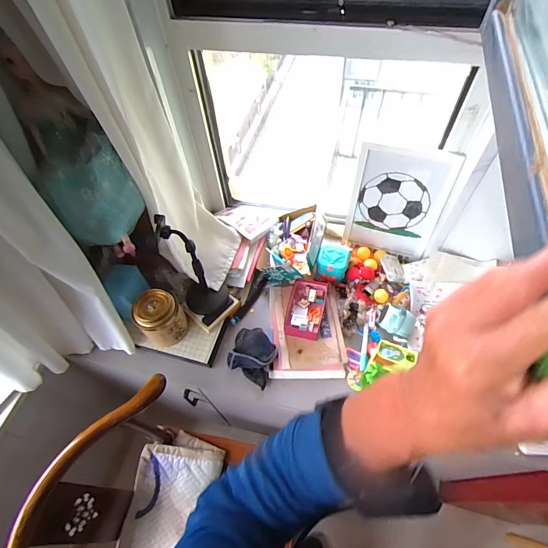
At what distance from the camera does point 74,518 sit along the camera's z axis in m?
0.713

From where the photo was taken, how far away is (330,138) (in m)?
2.187

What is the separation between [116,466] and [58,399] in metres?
0.586

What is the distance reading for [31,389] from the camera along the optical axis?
871mm

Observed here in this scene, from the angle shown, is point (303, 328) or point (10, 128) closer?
point (10, 128)

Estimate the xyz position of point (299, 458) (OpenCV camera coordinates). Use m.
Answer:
(0.022, 0.156, 0.284)

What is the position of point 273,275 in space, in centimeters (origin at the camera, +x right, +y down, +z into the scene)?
(-0.2, 0.5, 93.4)

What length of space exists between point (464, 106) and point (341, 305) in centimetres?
52.3

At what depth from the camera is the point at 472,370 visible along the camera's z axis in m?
0.180

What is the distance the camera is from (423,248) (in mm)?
950

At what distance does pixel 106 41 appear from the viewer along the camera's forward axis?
0.534m

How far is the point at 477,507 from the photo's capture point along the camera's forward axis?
116.9 centimetres

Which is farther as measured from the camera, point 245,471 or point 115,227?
point 115,227

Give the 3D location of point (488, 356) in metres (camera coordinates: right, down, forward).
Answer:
(0.114, 0.044, 0.178)

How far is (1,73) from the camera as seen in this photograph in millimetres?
588

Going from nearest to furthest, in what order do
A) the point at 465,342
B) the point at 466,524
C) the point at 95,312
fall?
1. the point at 465,342
2. the point at 95,312
3. the point at 466,524

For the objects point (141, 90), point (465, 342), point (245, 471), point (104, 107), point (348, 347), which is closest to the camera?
point (465, 342)

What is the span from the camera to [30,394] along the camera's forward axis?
0.837 meters

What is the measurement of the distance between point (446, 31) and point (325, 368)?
0.703 m

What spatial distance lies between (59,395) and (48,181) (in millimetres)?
578

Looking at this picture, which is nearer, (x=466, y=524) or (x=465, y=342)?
(x=465, y=342)

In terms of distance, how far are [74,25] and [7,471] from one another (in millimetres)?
988

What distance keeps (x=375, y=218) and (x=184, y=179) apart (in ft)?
1.709
